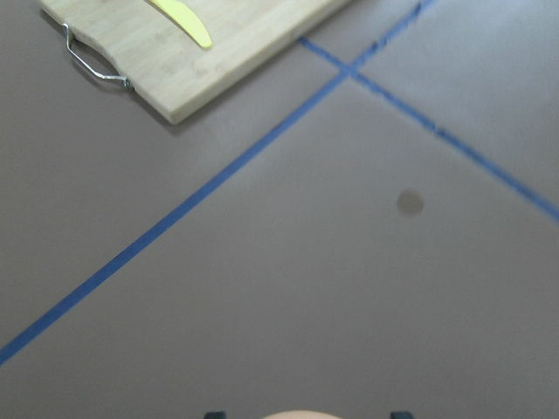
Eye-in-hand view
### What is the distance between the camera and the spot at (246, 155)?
about 36.0cm

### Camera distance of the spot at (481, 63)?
about 41.8cm

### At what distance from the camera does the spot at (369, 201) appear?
about 34.2cm

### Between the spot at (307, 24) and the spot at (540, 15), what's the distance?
about 26.8cm

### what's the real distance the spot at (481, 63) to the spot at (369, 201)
about 21.0cm

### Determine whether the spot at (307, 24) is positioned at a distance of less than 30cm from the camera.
nope

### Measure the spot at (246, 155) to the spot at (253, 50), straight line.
about 11.6cm

